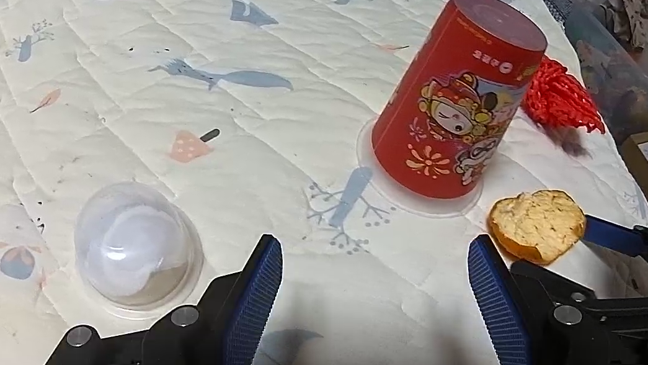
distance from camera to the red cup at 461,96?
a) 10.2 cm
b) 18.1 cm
b)
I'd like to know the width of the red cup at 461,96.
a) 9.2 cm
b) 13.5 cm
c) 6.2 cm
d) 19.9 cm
c)
